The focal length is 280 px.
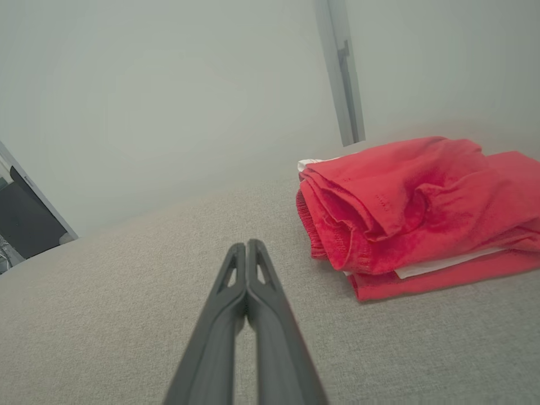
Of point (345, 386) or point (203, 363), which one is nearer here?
point (203, 363)

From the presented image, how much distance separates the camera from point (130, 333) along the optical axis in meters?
0.265

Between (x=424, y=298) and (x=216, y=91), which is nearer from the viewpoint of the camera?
(x=424, y=298)

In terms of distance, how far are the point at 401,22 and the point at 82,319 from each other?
2.887ft

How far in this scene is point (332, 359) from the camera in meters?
0.196

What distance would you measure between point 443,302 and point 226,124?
0.700m

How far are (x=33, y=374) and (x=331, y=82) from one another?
822mm

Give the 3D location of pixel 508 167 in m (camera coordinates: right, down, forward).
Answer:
(0.235, -0.034, 0.292)

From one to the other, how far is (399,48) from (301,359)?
2.781 feet

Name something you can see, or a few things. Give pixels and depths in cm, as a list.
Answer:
- garment [434, 208]: 22.3 cm

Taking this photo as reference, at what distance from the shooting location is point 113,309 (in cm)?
30.6

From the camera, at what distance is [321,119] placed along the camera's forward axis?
800 mm

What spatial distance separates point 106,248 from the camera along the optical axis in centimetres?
46.3

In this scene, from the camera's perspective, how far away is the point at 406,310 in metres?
0.211

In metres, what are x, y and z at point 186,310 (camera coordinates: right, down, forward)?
(-0.085, 0.110, 0.268)

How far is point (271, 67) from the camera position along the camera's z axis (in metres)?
0.736

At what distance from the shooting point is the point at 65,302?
352 mm

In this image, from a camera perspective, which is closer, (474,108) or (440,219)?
(440,219)
